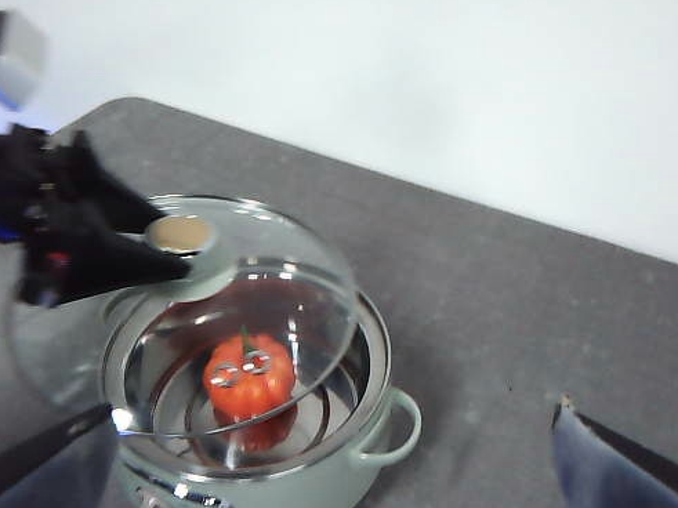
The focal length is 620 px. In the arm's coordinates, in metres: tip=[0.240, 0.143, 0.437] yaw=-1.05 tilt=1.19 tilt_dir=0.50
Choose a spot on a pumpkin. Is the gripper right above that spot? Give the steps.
Pumpkin: pixel (250, 374)
Where the gripper would land: below the image
Offset right in the image: about -0.058 m
Offset up in the image: about 0.264 m
Image right, in the arm's axes = (cos(yaw), sin(yaw)) = (cos(-1.05), sin(-1.05)) = (0.498, -0.867)
Image up, in the arm's axes = (-sin(yaw), cos(yaw)) = (0.867, 0.498)
Move = offset right * image right + offset up * image up = -0.058 * (0.498, -0.867) + 0.264 * (0.867, 0.498) = (0.200, 0.182) m
New position = tip + move = (0.240, 0.143) + (0.200, 0.182) = (0.440, 0.325) m
Distance to move = sqrt(0.200^2 + 0.182^2) = 0.270 m
Lined up (within 0.02 m)? 0.270 >= 0.02, so no
